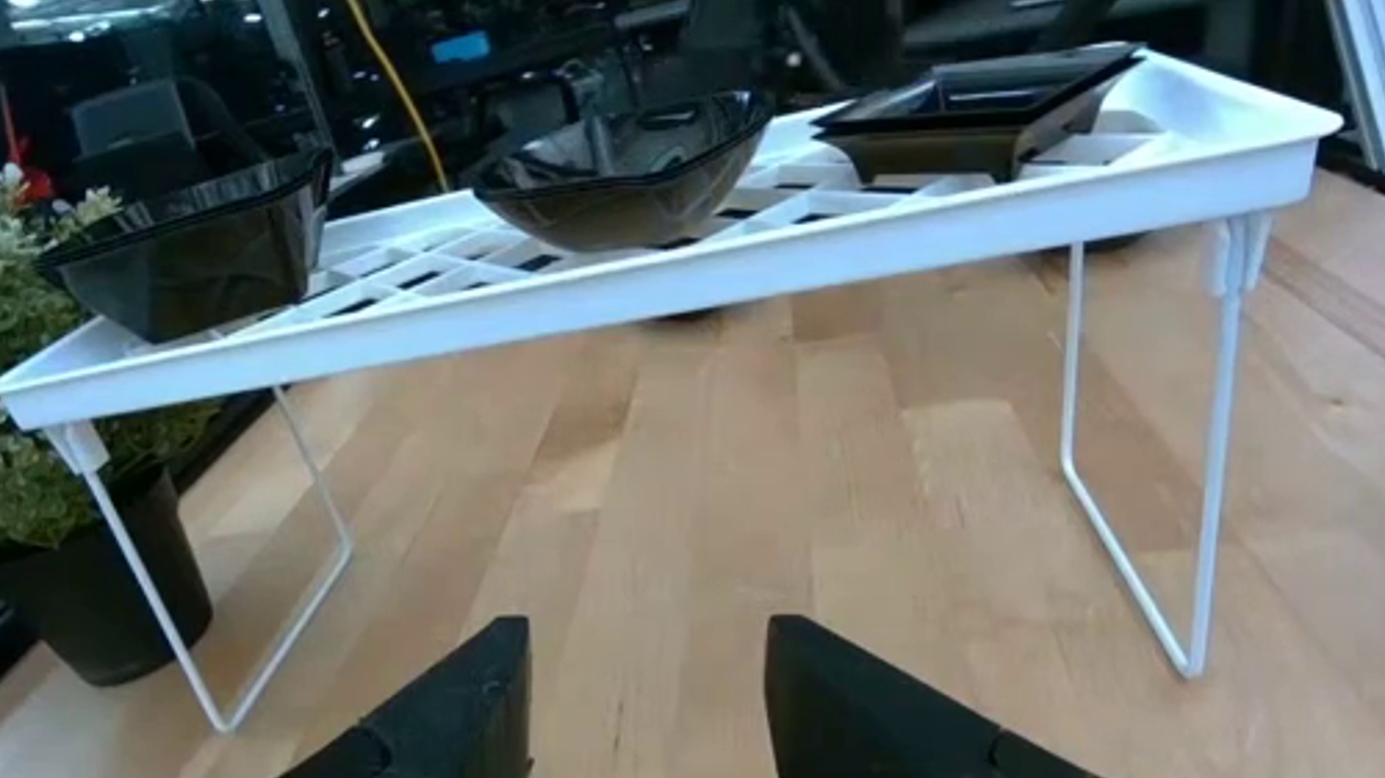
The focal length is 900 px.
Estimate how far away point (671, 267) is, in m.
0.219
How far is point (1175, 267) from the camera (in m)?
0.493
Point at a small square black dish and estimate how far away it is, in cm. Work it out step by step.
Position in the image: (198, 258)
Edge pixels: (76, 298), (321, 219)
Size in pixels = √((321 - 76)² + (298 - 219)²) = 257 px
Physical size ≈ 8.0 cm
Distance = focal length × physical size / size in pixels = 900 × 8.0 / 257 = 28.0 cm
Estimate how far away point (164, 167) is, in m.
2.324
